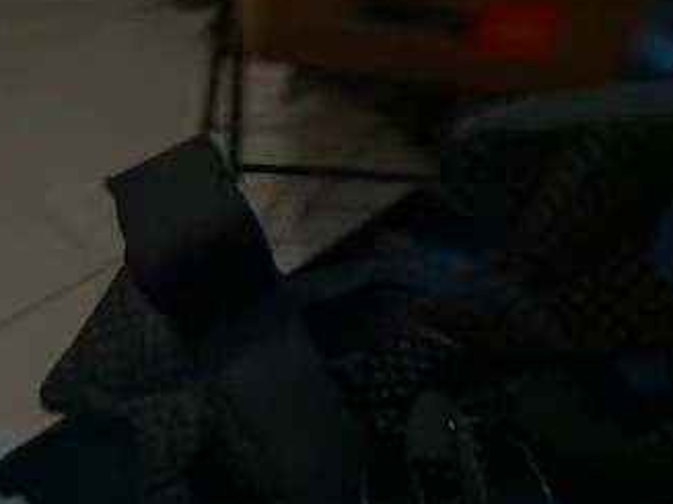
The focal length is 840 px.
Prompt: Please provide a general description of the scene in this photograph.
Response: The photograph is very dim and somewhat blurred, showing a cluster of dark objects, some with a mesh-like or patterned surface, resting on a pale floor. A thin dark frame stands behind them, and a brownish object with a red patch is visible near the top. Many details are lost in shadow.

Prompt: From where this photo was taken, how far away is the point seen at (416, 319)? Answer in a sentence.
Response: The depth of the point seen at (416, 319) is 11.4 cm.

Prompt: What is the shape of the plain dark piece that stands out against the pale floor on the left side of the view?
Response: Its upper end is roughly rectangular, resembling a broad, flat strap or flap.

Prompt: How far from the point seen at (416, 319) is the point at (486, 342)? Answer in a sentence.
Response: The real-world distance between the point at (486, 342) and the point seen at (416, 319) is approximately 1.0 cm.

Prompt: Please estimate how far the point at (591, 268) lies from the point at (630, 342). Answer in a sentence.
Response: The Euclidean distance from the point at (591, 268) to the point at (630, 342) measures 1.1 cm.

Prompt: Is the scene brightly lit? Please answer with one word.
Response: No

